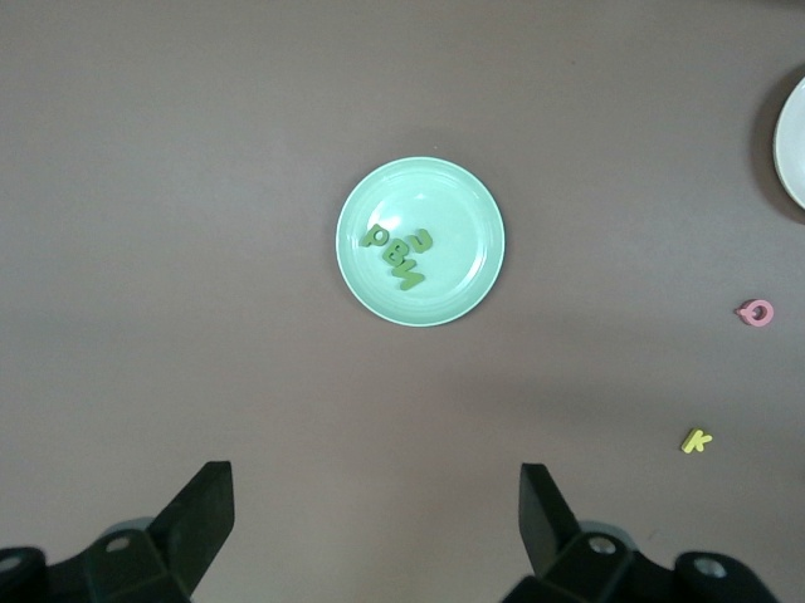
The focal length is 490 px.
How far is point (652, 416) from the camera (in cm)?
61.7
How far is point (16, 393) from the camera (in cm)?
64.4
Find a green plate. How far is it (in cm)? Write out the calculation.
Location: (420, 239)
Endpoints: (420, 157), (420, 325)
Size in pixels = 325 - 157 = 168 px
True size ≈ 19.9 cm
Distance = focal length · true size / size in pixels = 490 · 19.9 / 168 = 58.0 cm
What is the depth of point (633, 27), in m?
0.563
